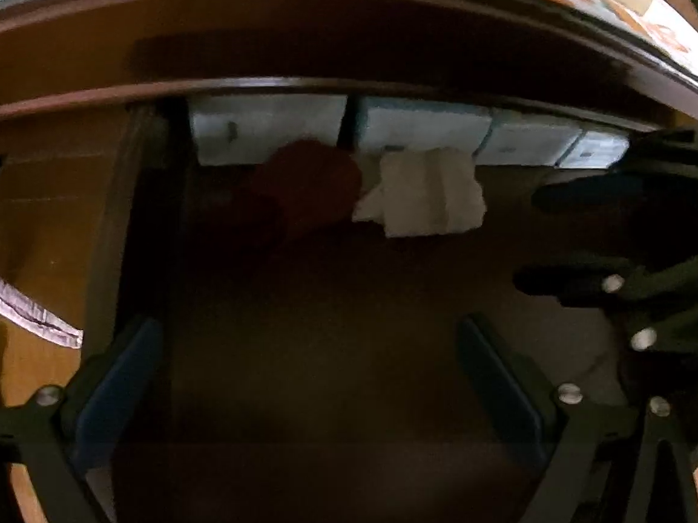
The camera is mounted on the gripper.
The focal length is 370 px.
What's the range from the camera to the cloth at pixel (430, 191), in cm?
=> approximately 20.6cm
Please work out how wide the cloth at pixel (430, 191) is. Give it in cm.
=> approximately 5.0cm
